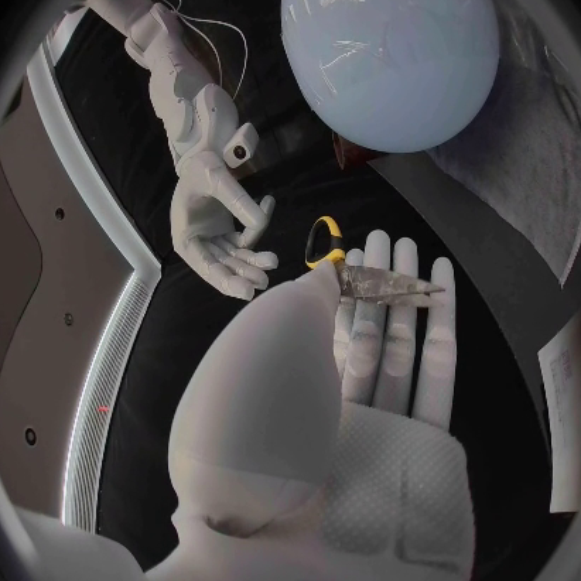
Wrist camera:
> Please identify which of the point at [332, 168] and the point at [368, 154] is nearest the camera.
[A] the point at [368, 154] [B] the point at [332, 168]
[A]
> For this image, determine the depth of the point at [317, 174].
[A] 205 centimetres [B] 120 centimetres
[B]
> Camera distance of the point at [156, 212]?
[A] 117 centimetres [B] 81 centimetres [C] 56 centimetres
[A]
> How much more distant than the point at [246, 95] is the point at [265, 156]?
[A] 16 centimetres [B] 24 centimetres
[B]
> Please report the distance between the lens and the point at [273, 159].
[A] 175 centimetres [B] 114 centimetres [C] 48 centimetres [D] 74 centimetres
[B]
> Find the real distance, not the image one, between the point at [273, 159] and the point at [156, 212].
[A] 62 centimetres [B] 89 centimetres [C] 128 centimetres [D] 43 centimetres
[B]
